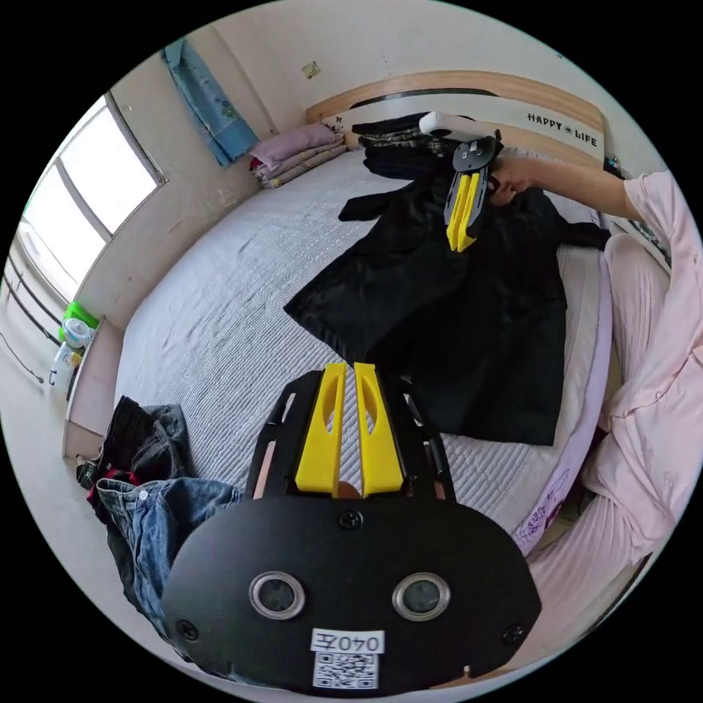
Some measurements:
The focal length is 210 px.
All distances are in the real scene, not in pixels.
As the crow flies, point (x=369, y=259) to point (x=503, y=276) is 27.1cm.
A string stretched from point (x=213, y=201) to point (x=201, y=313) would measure 159.6cm.
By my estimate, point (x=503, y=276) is 29.7cm from the camera.
